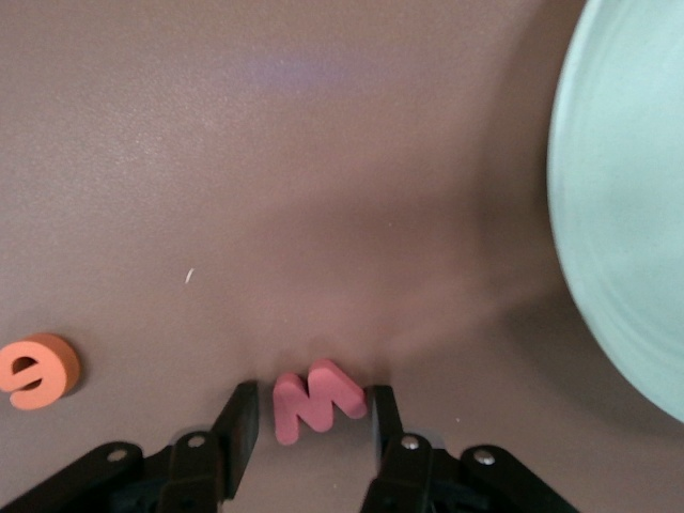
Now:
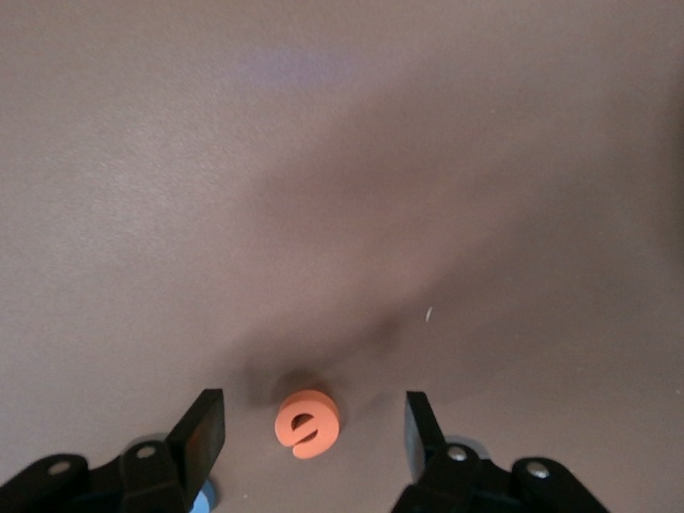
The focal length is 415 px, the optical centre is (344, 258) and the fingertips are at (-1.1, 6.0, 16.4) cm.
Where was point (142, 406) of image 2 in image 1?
out of view
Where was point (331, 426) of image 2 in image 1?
[58, 378]
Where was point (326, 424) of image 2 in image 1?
[52, 375]
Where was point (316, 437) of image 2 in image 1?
[39, 387]
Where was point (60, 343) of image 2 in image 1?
out of view
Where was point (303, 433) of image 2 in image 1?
[24, 379]
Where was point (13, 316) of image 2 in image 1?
out of view
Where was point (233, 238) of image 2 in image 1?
out of view
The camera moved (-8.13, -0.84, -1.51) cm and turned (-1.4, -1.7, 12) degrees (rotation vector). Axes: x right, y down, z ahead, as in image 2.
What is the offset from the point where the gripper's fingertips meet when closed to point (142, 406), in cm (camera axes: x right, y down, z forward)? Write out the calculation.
In image 1: out of view, so can't triangulate
Depth by eye ≈ 16.9 cm
Right of the camera = (x - centre x) * depth / focal length = (142 - 344) * 16.9 / 415 = -8.2 cm
Down from the camera = (y - centre y) * depth / focal length = (406 - 258) * 16.9 / 415 = 6.0 cm
Offset = (right, down, depth) - fingertips = (-8.2, 6.0, 16.9) - (-1.1, 6.0, 16.4) = (-7.1, 0.0, 0.5) cm
Is that point where the fingertips would close? no
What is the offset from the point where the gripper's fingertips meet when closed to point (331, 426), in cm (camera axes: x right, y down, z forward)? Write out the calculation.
In image 1: (58, 378)
Lens distortion: small
With the camera's turn undone = (58, 378) rotated by (1.4, 1.7, -12) degrees = (107, 419)
Parallax in x = 107 - 331 = -224 px
Pixels from centre = 107 - 344 = -237 px
Depth = (focal length * move right - pixels from centre * move ahead) / parallax = (415 * (-8.13) - (-237) * (-1.51)) / (-224) = (-3373.95 - 357.87) / (-224) = -3731.82 / (-224) = 16.7 cm
Right of the camera = (x - centre x) * depth / focal length = (331 - 344) * 16.7 / 415 = -0.5 cm
Down from the camera = (y - centre y) * depth / focal length = (426 - 258) * 16.7 / 415 = 6.8 cm
Offset = (right, down, depth) - fingertips = (-0.5, 6.8, 16.7) - (-1.1, 6.0, 16.4) = (0.6, 0.8, 0.3) cm
Is that point where the fingertips would close? yes
